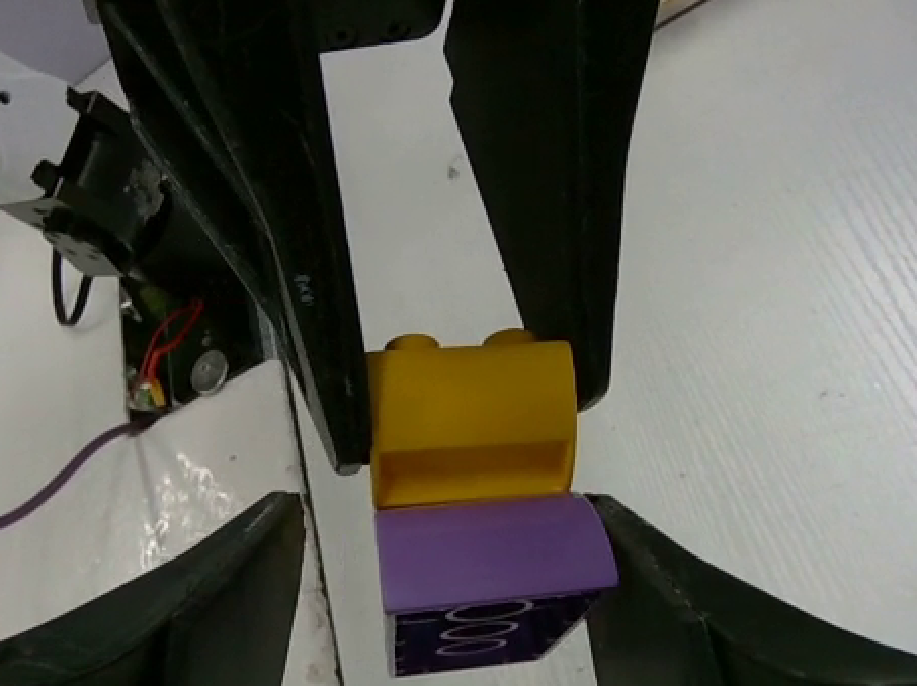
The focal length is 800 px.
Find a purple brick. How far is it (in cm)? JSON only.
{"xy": [486, 581], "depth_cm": 10.7}
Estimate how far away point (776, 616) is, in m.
0.086
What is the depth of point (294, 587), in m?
0.144
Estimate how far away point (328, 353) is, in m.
0.112
